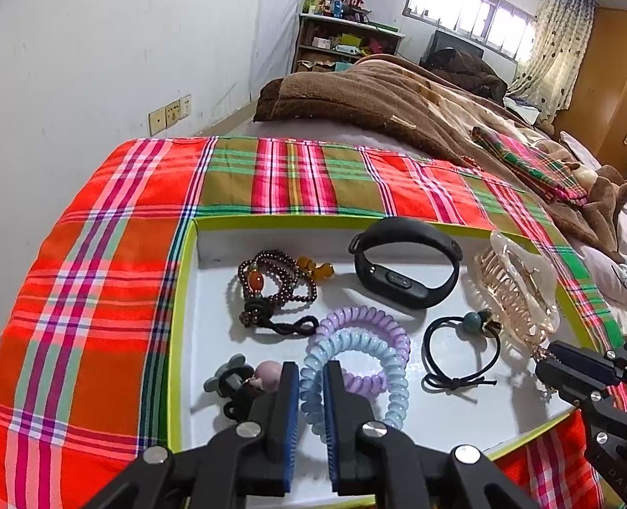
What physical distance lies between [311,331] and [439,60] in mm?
2443

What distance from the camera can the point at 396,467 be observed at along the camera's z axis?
57mm

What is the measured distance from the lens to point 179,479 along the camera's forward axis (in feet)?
0.179

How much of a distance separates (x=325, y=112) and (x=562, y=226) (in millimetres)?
488

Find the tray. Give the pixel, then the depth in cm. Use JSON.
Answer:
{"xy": [185, 299], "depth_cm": 13.8}

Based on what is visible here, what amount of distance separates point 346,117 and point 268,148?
0.171m

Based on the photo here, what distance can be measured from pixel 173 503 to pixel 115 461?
0.076 meters

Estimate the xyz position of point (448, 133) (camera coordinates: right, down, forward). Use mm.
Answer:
(279, -260, 558)

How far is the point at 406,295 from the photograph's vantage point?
180mm

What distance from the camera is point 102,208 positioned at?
204 millimetres

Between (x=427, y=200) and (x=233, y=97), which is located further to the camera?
(x=233, y=97)

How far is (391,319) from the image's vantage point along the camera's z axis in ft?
0.542

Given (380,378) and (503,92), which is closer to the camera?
(380,378)

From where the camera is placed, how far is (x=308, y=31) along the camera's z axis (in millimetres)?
1825

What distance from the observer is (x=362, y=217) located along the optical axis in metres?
0.192

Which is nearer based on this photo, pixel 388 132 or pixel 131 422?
pixel 131 422

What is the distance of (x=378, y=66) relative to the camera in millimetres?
892

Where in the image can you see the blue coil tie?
[353, 344]

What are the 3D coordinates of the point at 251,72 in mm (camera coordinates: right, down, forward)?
(-336, -1028, 1447)
